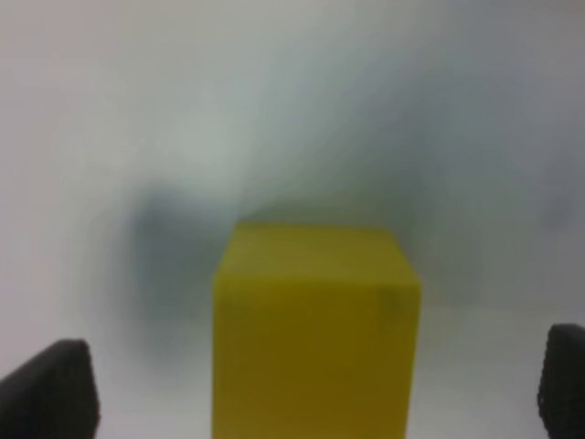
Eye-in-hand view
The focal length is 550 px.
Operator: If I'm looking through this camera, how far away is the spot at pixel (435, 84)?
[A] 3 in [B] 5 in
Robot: [B]
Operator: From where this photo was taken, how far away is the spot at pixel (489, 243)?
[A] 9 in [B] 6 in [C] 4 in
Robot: [B]
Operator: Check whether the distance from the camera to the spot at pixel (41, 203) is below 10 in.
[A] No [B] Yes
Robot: [B]
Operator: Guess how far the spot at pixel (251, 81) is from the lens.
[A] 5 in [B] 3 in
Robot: [A]
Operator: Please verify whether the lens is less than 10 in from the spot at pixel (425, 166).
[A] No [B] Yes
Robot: [B]
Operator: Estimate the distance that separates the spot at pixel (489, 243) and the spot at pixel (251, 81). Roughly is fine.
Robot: 3 in
